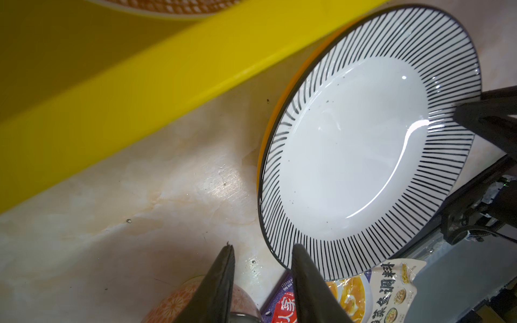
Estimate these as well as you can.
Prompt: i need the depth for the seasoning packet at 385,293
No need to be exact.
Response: Approximately 25 cm

